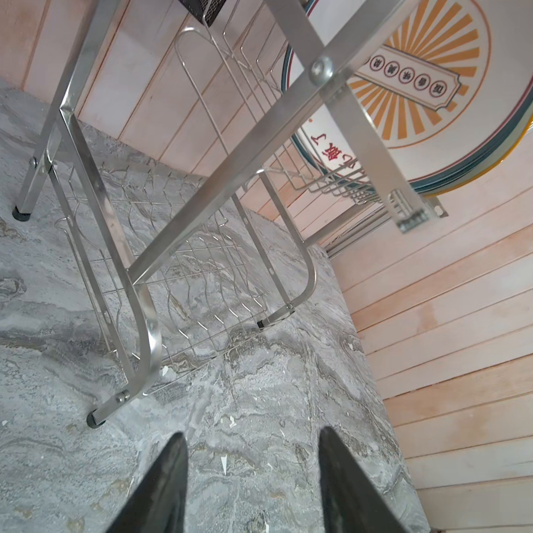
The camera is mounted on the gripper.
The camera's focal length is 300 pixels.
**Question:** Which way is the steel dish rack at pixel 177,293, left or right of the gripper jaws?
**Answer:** Left

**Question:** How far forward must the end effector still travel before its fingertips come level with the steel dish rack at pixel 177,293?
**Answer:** Approximately 316 mm

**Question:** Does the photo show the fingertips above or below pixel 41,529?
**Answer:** Above

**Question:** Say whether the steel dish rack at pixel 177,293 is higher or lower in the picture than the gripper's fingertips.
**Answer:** Higher

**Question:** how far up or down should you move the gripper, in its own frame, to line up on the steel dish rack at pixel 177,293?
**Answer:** 136 mm down

